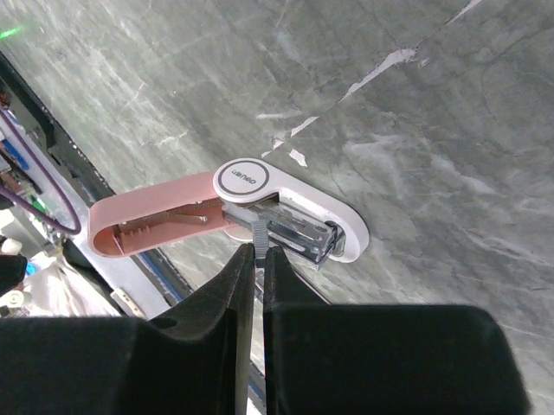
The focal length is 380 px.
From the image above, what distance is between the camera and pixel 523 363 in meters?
0.132

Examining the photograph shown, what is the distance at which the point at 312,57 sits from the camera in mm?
114

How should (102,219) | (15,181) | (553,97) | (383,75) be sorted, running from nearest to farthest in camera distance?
(553,97) → (383,75) → (102,219) → (15,181)

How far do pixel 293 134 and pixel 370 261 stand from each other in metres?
0.061

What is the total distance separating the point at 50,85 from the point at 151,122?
0.471 ft

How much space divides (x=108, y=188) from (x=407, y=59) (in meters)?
0.327

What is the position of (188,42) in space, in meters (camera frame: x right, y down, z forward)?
(-0.036, -0.066, 0.150)

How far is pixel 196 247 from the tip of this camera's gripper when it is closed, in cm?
15.4

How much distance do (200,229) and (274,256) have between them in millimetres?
50

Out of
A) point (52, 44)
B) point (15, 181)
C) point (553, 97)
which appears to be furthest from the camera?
point (15, 181)

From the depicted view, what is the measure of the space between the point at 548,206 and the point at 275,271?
73mm

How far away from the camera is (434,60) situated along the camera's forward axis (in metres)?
0.091

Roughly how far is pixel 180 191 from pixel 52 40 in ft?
0.552

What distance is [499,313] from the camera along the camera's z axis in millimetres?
126

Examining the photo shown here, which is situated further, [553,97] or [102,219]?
[102,219]

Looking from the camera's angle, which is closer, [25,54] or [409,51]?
[409,51]

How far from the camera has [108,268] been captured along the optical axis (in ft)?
2.157

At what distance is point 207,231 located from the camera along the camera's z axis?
0.546ft

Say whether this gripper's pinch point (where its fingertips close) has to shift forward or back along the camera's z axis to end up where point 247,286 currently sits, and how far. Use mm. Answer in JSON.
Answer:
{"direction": "back", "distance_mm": 46}

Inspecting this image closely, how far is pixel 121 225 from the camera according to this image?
0.154 meters

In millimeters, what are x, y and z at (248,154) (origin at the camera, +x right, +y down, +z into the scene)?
(-13, -24, 168)

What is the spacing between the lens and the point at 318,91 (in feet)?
0.395

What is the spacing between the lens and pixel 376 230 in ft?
0.465

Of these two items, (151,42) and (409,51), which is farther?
(151,42)

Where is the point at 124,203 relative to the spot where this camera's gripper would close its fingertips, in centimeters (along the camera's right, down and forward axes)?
(-5.6, -2.0, 0.3)

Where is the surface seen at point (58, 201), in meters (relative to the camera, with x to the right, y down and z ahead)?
(-0.354, -0.011, 0.605)

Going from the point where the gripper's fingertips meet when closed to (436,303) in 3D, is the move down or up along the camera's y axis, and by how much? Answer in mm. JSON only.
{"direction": "down", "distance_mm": 19}
